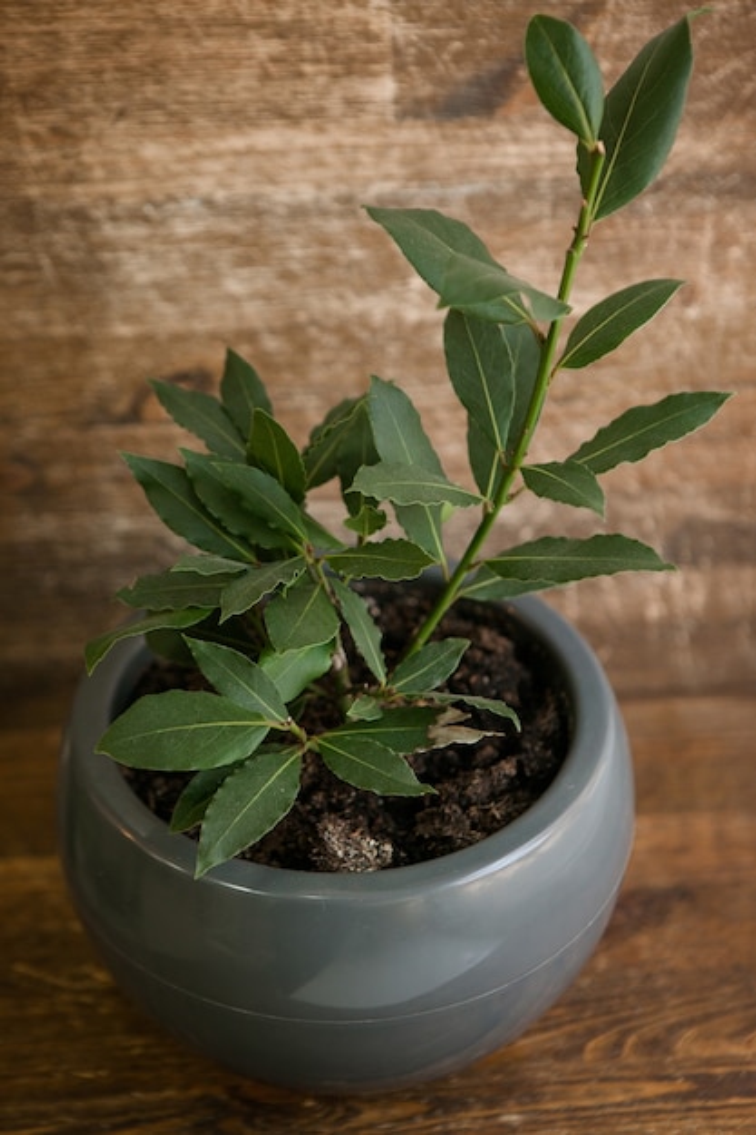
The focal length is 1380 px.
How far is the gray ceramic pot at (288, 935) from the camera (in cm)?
73.2
